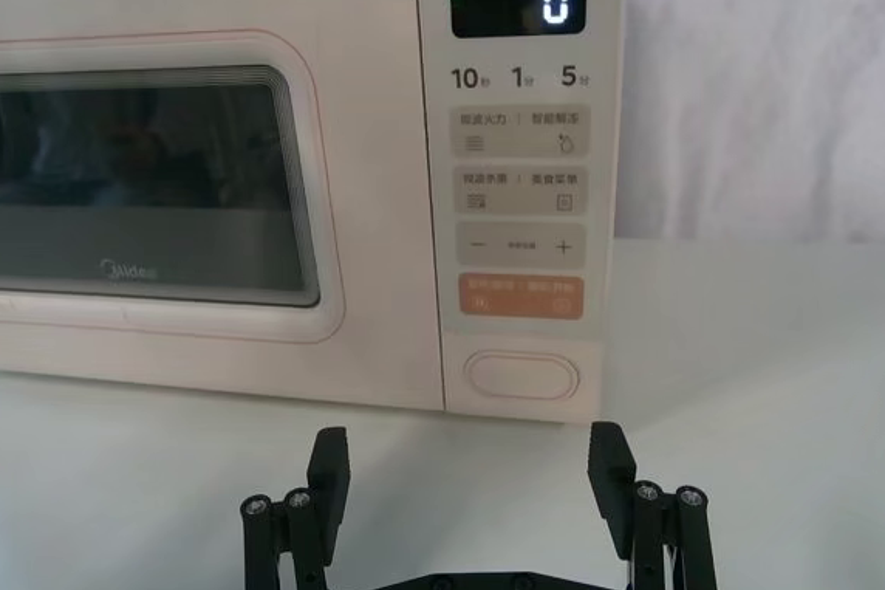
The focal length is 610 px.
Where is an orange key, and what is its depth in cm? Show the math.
Pixel: (522, 295)
Edge pixels: (459, 293), (581, 298)
Apparent size = sqrt((581 - 459)^2 + (298 - 293)^2) = 122 px
Actual size: about 5.7 cm
Depth = focal length * actual size / apparent size = 610 * 5.7 / 122 = 28.5 cm
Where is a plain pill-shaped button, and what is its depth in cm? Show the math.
Pixel: (517, 373)
Edge pixels: (464, 372), (577, 378)
Apparent size = sqrt((577 - 464)^2 + (378 - 372)^2) = 113 px
Actual size: about 5.7 cm
Depth = focal length * actual size / apparent size = 610 * 5.7 / 113 = 30.8 cm
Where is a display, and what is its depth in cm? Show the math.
Pixel: (519, 5)
Edge pixels: (450, 6), (586, 0)
Apparent size = sqrt((586 - 450)^2 + (6 - 0)^2) = 136 px
Actual size: about 5.2 cm
Depth = focal length * actual size / apparent size = 610 * 5.2 / 136 = 23.3 cm
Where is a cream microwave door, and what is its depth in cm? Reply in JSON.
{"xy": [149, 307], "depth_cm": 34.2}
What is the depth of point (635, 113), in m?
0.579
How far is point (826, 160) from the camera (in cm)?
56.6
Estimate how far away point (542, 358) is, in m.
0.300
